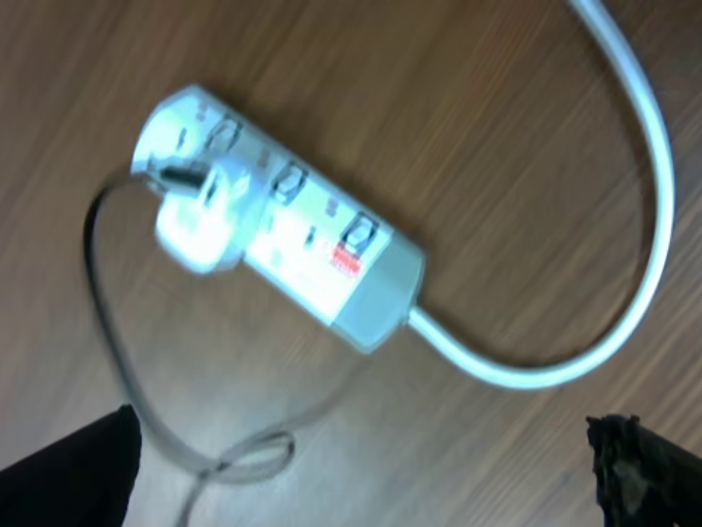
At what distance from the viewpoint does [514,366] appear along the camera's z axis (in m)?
0.28

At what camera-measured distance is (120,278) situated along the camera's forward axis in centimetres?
35.7

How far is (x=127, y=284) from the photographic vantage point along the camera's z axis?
355mm

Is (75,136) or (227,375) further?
(75,136)

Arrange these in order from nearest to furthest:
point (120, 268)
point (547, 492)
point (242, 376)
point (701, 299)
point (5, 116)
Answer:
point (701, 299), point (547, 492), point (242, 376), point (120, 268), point (5, 116)

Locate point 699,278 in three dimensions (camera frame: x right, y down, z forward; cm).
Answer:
(19.0, 0.8, 24.9)

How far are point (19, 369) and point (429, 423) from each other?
0.33m

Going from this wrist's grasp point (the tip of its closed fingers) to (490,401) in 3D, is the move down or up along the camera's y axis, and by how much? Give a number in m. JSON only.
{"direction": "down", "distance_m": 0.049}

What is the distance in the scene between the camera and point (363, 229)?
280mm

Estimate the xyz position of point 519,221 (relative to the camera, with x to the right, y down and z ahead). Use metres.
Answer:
(0.099, -0.024, 0.274)

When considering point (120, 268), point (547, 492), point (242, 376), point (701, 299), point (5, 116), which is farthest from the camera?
point (5, 116)

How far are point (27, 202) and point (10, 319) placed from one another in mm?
95

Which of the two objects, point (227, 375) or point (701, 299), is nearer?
point (701, 299)

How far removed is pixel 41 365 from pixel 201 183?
9.29 inches

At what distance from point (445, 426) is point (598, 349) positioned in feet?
0.33

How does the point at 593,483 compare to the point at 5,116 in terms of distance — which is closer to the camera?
the point at 593,483

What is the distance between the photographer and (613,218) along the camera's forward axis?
0.852 ft

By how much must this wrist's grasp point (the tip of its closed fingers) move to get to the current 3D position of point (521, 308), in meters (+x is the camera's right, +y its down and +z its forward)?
(0.097, -0.008, 0.181)

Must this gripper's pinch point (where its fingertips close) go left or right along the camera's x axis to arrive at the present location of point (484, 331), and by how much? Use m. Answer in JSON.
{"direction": "right", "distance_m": 0.077}

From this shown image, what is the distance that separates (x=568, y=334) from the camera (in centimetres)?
26.9

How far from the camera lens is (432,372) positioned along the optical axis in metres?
0.29

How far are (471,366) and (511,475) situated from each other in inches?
2.80

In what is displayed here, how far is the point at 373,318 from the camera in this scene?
0.28 metres

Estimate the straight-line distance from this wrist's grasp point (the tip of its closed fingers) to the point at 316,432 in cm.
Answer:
23.6

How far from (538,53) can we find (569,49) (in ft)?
0.06

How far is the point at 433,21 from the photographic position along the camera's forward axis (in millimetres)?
284

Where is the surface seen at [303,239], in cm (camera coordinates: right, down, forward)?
(-2.8, -1.4, 28.7)
